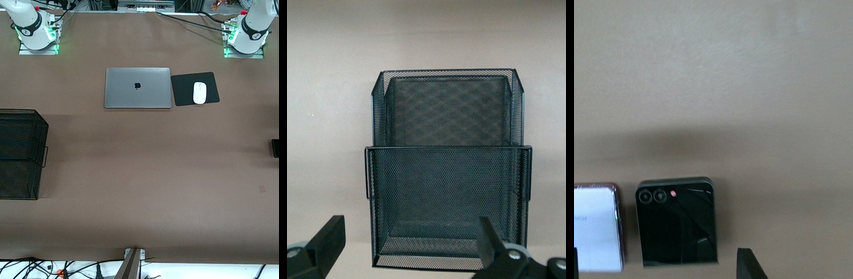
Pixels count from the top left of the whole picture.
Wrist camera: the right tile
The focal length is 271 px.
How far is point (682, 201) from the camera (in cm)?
24.0
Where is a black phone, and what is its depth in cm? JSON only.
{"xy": [677, 221], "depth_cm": 24.3}
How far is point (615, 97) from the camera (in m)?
0.24
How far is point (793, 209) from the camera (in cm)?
25.4
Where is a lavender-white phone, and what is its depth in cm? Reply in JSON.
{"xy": [579, 226], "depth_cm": 25.0}
